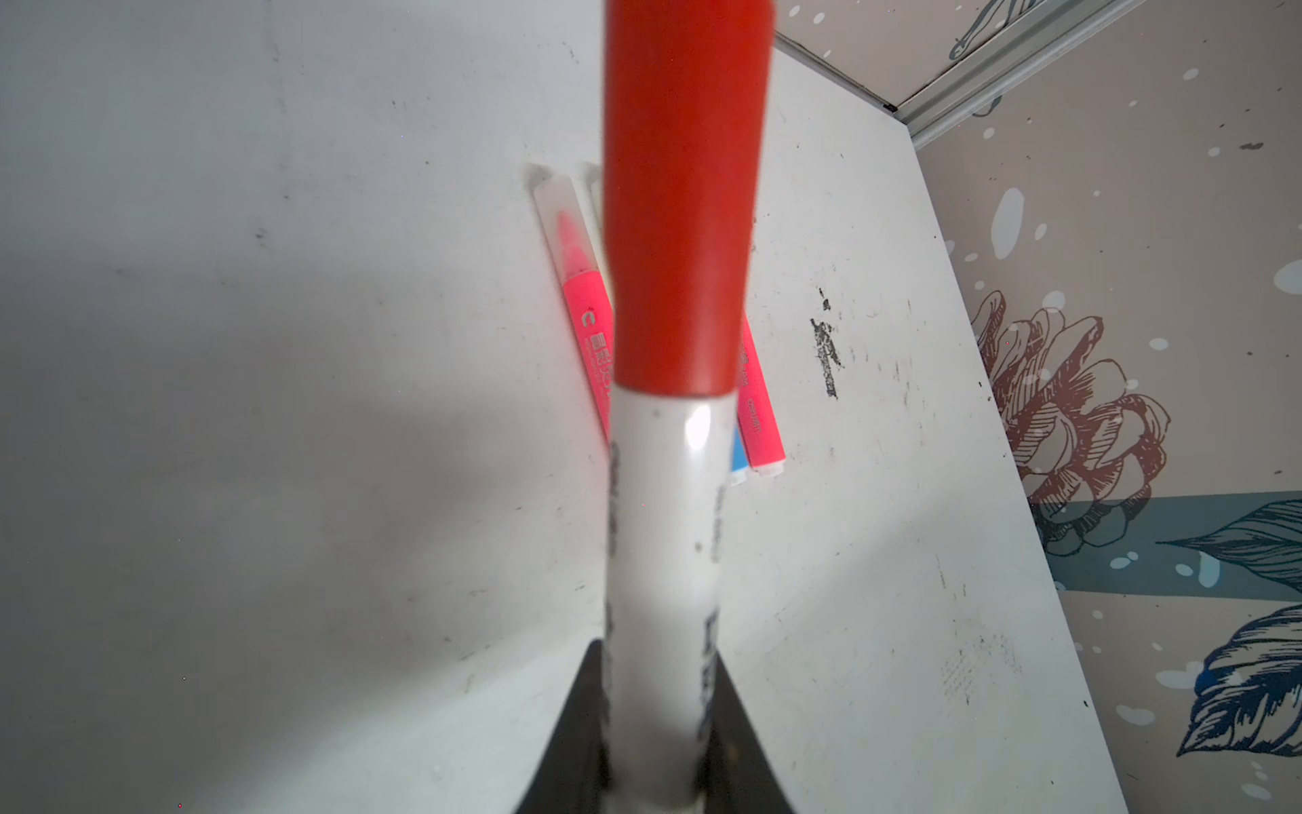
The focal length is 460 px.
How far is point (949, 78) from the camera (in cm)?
48.3
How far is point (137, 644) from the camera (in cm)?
9.3
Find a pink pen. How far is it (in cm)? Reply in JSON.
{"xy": [553, 193], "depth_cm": 17.4}
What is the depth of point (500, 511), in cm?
14.1
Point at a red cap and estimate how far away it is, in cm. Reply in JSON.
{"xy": [684, 55], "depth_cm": 4.3}
